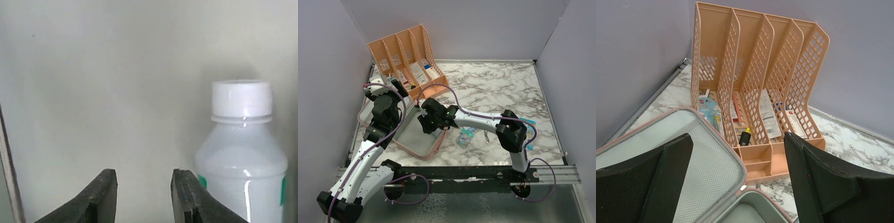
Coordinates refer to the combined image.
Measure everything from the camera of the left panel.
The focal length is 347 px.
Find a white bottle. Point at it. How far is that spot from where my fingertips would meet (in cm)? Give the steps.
Where the fingertips would meet: pixel (145, 174), depth: about 14.9 cm
White bottle: pixel (242, 157), depth: about 15.9 cm
Ahead = object depth - fingertip depth = 15.9 - 14.9 = 1.0 cm
Right of the fingertips: about 4.5 cm
Down from the fingertips: about -0.7 cm
Total distance = sqrt(ahead^2 + right^2 + down^2) = sqrt(1.0^2 + 4.5^2 + (-0.7)^2) = 4.7 cm
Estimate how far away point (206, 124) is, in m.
0.208
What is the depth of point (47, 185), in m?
0.242
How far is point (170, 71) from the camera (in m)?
0.206
